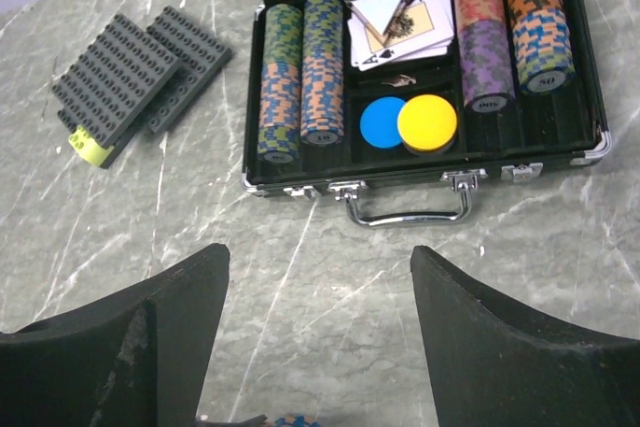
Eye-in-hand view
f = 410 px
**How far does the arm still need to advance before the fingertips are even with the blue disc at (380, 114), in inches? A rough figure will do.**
approx. 9 inches

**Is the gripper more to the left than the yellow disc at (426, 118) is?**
yep

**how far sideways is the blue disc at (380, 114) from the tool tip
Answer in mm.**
48 millimeters right

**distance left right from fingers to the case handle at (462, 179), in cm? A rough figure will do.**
10 centimeters right

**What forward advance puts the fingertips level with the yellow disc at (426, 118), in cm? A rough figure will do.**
approx. 20 centimeters

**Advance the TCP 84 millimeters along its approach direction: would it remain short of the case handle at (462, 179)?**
yep

